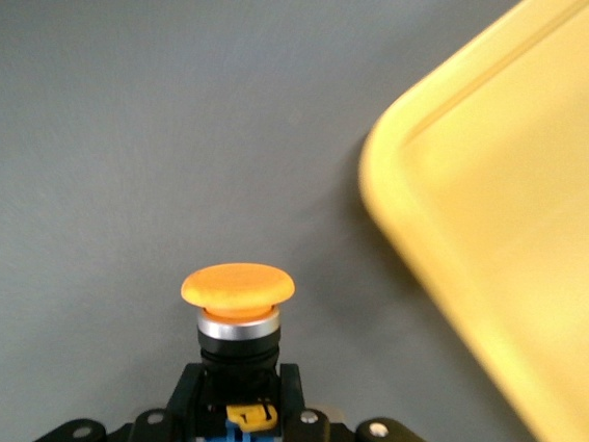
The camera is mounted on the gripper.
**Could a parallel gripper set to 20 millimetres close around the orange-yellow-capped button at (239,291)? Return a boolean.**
false

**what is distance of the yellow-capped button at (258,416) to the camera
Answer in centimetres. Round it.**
13 centimetres

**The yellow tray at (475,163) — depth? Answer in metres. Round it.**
0.21 metres

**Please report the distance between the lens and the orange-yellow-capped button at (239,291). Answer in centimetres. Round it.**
13 centimetres

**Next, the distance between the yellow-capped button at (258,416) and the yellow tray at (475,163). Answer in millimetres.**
173 millimetres

